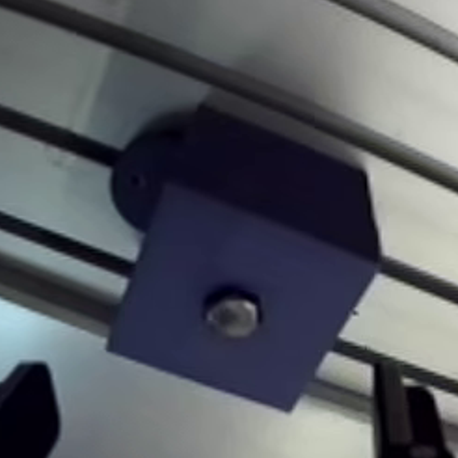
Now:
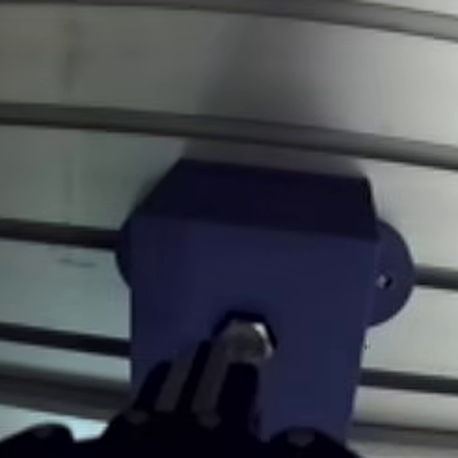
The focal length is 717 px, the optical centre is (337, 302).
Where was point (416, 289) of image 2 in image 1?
[377, 276]
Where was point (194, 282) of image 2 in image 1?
[205, 251]
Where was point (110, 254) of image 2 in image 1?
[107, 170]
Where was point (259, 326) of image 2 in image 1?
[251, 305]
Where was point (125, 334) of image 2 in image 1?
[98, 246]
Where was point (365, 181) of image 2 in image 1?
[364, 174]
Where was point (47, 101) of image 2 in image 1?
[84, 9]
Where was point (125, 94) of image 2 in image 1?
[166, 26]
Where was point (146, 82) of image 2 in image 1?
[189, 22]
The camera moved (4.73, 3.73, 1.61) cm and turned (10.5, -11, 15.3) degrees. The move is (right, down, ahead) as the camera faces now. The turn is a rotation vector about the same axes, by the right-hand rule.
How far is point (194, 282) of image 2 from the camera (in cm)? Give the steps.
In image 1: (205, 251)
Lens distortion: small
Without the rotation = (205, 251) rotated by (-10.5, 11, -15.3) degrees = (351, 400)
Parallax in x = 351 - 194 = 157 px
Pixels from centre = 351 - 337 = 14 px
Depth = (focal length * move right - pixels from centre * move ahead) / parallax = (717 * 4.73 - 14 * 1.61) / 157 = (3391.41 - 22.54) / 157 = 3368.87 / 157 = 21.5 cm
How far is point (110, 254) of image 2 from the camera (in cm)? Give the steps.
In image 1: (107, 170)
Lens distortion: too large to triangulate
Depth ≈ 28.4 cm
